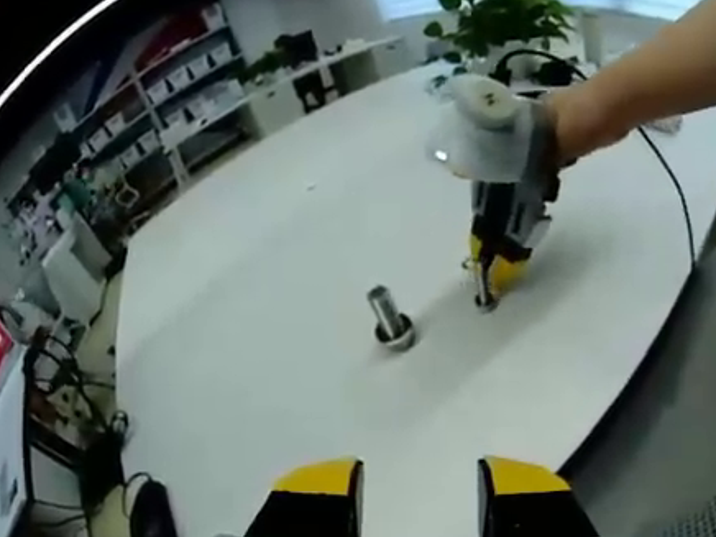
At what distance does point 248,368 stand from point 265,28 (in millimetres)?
5355

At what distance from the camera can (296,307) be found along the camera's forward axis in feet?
1.39

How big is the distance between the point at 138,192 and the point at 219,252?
4607mm

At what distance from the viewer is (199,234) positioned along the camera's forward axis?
28.79 inches

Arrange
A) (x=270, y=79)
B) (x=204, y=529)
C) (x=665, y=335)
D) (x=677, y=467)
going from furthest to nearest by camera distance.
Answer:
(x=270, y=79) → (x=204, y=529) → (x=665, y=335) → (x=677, y=467)

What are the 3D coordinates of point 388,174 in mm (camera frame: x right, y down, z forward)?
(50, -164, 592)

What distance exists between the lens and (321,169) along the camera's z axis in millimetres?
714

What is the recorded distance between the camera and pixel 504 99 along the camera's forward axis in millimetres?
188

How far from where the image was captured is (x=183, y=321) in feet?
1.66

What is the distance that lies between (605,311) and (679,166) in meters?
0.37

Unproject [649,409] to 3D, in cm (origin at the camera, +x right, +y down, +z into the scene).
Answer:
(22.9, 10.8, 18.6)

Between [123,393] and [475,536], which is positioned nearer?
[475,536]

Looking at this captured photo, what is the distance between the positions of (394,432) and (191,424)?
0.825 feet

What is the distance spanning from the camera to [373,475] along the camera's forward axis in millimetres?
243

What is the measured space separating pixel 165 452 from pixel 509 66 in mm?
1145

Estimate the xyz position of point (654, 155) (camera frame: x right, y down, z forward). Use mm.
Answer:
(486, -215, 407)

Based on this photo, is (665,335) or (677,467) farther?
(665,335)

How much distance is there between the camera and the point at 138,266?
0.78 m

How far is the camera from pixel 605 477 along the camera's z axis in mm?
169

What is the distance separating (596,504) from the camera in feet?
0.52

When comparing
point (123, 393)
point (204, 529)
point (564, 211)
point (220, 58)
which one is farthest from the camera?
point (220, 58)

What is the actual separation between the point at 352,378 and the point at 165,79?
215.87 inches

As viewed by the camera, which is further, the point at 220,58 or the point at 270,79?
the point at 220,58
